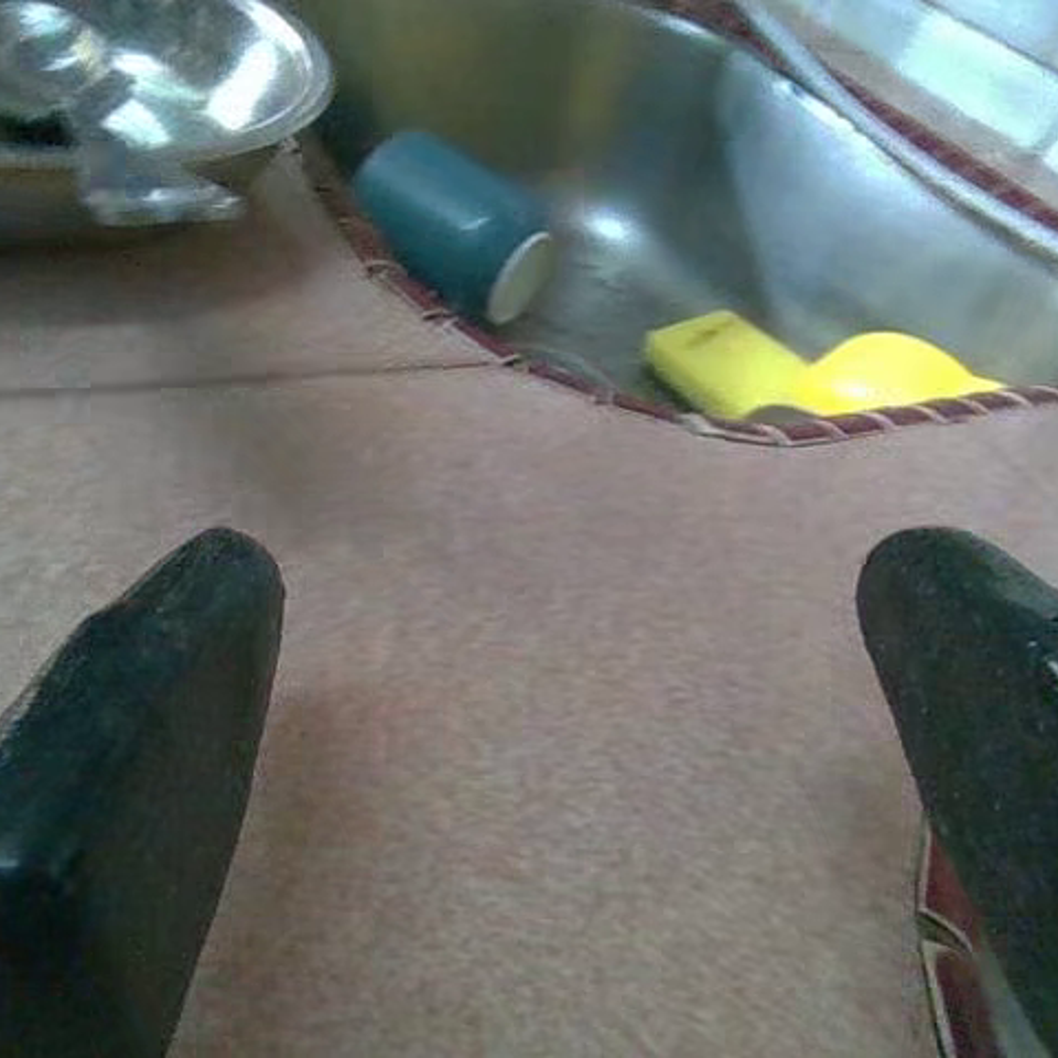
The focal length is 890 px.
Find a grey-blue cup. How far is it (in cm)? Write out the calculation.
Position in the image: (461, 225)
Edge pixels: (372, 155), (540, 287)
Span in pixels = √((540 − 372)² + (287 − 155)²) = 214 px
True span ≈ 10.7 cm
Depth = focal length × true span / span in pixels = 890 × 10.7 / 214 = 44.5 cm
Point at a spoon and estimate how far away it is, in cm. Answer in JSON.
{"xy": [31, 60], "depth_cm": 19.8}
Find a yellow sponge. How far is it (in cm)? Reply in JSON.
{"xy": [717, 358], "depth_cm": 46.7}
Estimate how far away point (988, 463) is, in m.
0.215
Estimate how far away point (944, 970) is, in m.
0.116
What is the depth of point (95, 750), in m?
0.061
